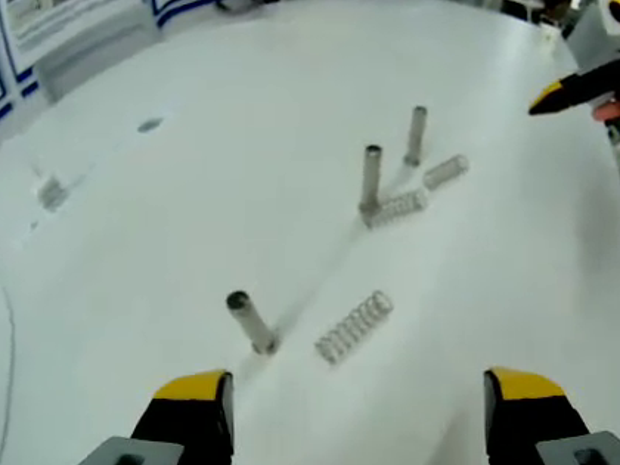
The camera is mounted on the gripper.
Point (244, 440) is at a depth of 0.144 m.
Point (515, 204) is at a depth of 0.236 m.
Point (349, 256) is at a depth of 0.219 m.
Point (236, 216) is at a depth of 0.253 m.
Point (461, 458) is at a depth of 0.123 m.
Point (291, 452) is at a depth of 0.139 m.
